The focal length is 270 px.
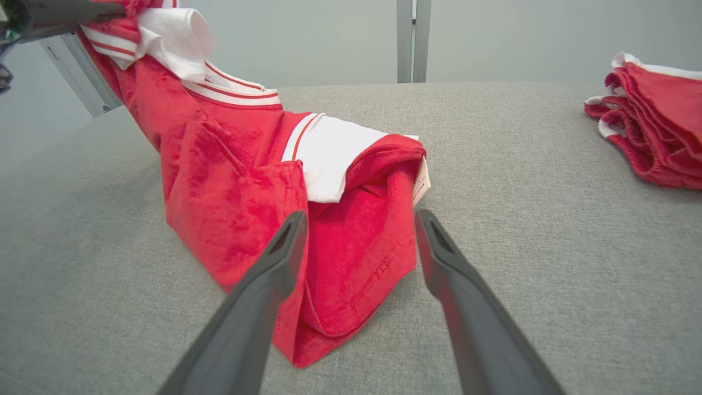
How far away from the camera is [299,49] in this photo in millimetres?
711

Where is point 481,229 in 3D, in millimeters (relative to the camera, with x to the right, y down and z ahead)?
(95, 23, 195)

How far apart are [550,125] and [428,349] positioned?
0.264 meters

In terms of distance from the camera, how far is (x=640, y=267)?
16.3cm

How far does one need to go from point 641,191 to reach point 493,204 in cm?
11.8

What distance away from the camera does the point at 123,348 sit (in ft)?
0.582

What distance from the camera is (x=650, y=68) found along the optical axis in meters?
0.247

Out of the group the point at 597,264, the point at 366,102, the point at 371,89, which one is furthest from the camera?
the point at 371,89

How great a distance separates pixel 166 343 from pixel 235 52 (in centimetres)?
78.4

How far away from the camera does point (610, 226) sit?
185 millimetres

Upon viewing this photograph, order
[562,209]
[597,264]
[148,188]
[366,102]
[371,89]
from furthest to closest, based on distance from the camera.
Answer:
[371,89] → [366,102] → [148,188] → [562,209] → [597,264]

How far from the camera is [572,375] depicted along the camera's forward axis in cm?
13.5

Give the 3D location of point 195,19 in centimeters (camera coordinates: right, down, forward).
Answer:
(-14.3, -16.3, 24.2)

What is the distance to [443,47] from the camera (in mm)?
648

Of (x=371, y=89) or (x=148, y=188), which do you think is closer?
(x=148, y=188)

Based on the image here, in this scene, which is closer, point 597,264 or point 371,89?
point 597,264

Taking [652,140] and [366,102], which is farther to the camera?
[366,102]

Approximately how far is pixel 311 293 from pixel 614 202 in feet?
0.769

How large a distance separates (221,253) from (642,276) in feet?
0.871

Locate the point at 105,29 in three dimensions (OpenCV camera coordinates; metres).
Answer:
(-0.211, -0.144, 0.220)

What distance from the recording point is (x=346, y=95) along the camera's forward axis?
0.396 metres

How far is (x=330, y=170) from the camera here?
20.9 cm

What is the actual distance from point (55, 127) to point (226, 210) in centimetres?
93.9
